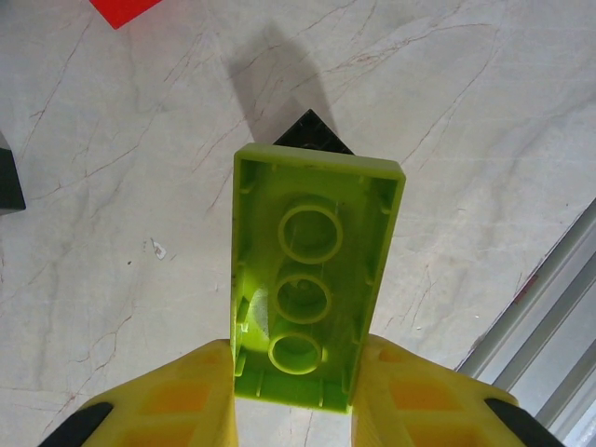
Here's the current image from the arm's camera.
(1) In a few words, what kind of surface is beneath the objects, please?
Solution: A pale, marble-look surface with veins
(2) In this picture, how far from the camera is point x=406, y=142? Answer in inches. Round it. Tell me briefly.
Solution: Looks like 8 inches.
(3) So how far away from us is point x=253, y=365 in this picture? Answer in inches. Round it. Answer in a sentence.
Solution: The depth is 4 inches.
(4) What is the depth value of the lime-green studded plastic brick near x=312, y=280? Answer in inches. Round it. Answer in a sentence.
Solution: It's roughly 3 inches from the lens.
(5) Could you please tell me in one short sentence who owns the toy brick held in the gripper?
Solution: I can't tell from the photo who owns it.
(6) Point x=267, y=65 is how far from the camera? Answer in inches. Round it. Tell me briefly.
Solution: Estimated at 7 inches.
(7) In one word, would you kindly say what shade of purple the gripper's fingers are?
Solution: Yellow
